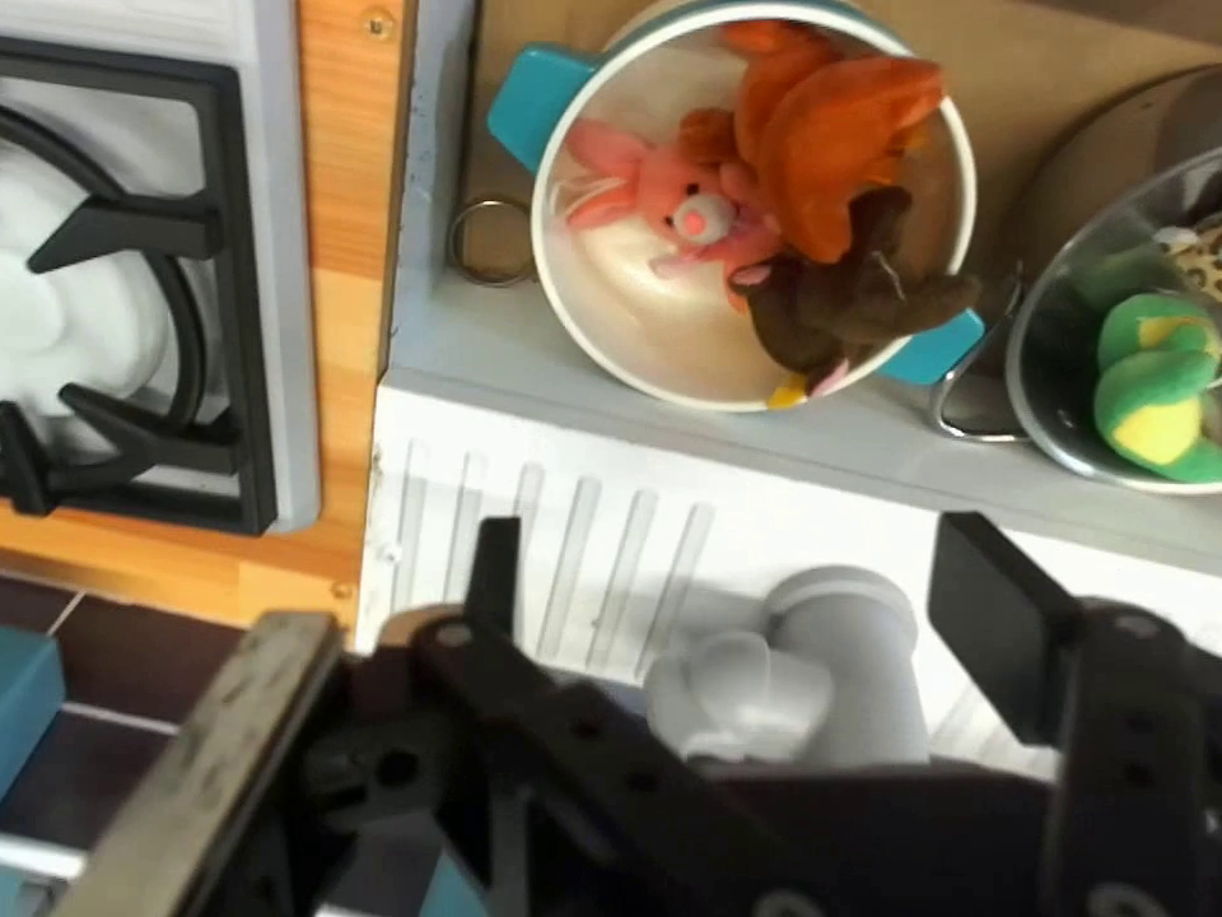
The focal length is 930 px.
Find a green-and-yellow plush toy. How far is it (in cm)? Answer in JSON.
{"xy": [1160, 354], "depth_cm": 30.4}
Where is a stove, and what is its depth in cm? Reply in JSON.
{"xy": [45, 335], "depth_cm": 26.3}
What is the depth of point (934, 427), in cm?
32.4
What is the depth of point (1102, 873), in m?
0.07
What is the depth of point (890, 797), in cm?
9.0
